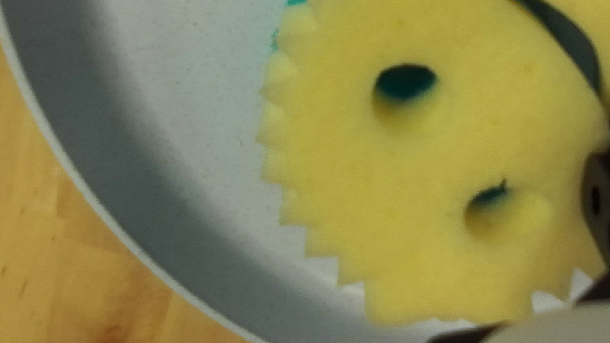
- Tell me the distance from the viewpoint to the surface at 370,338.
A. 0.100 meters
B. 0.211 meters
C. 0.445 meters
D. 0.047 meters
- B.
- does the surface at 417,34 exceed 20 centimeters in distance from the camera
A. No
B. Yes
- A.
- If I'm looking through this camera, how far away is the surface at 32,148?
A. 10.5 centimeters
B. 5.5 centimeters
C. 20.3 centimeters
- C.
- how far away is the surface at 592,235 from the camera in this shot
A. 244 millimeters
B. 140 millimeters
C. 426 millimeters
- B.
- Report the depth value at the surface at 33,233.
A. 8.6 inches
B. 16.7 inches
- A.
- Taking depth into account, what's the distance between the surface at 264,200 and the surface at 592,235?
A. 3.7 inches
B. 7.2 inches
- A.
